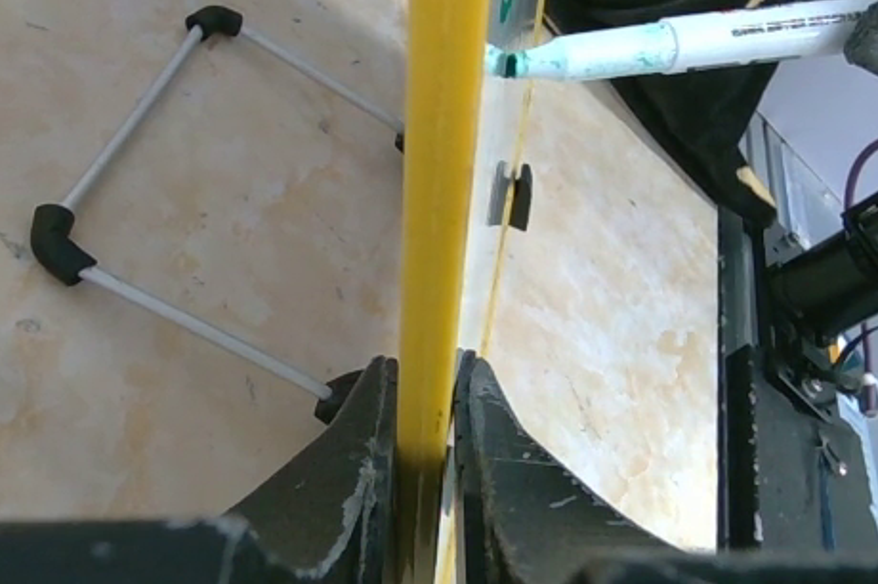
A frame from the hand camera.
gripper lateral delta to the marker: 7 cm to the right
fingers to the marker forward along the gripper's pointing direction: 5 cm
